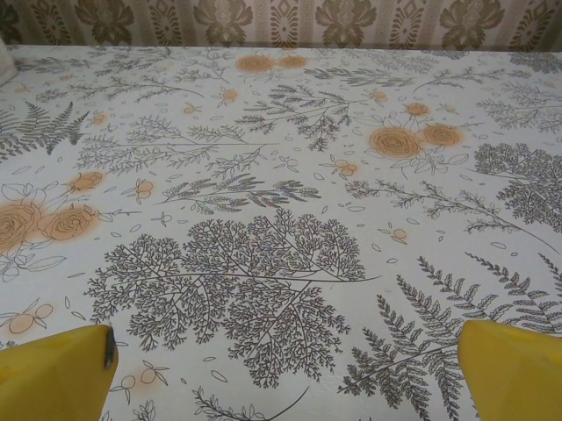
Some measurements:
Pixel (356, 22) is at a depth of 39.1cm.
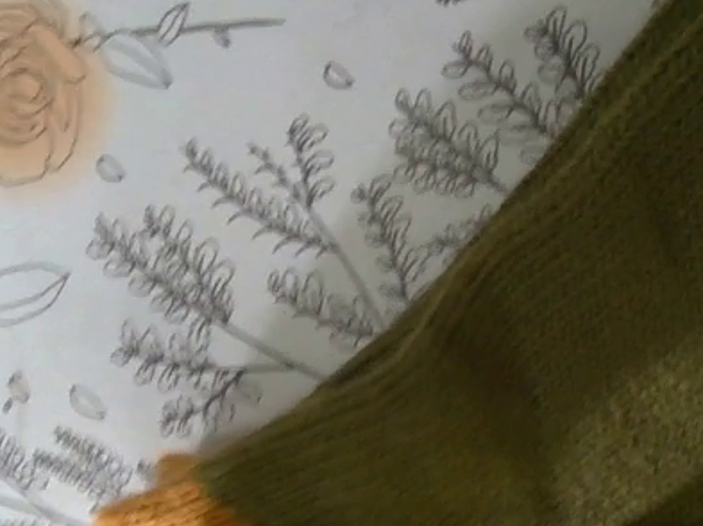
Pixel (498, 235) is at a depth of 8.1cm.
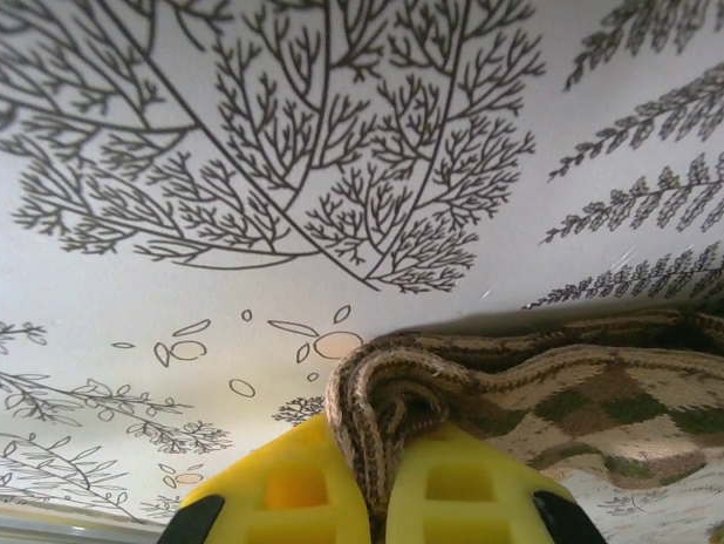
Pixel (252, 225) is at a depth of 5.9cm.
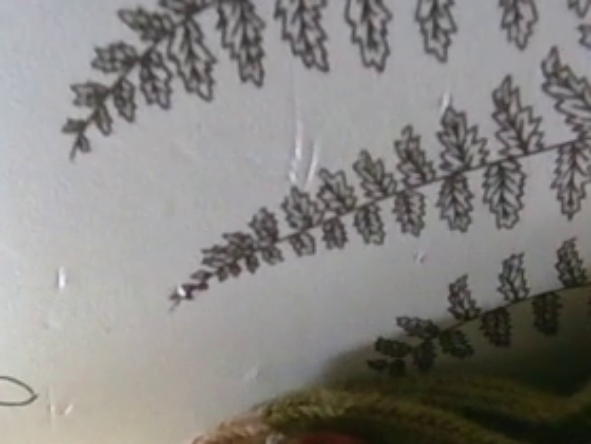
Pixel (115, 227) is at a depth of 6.8cm.
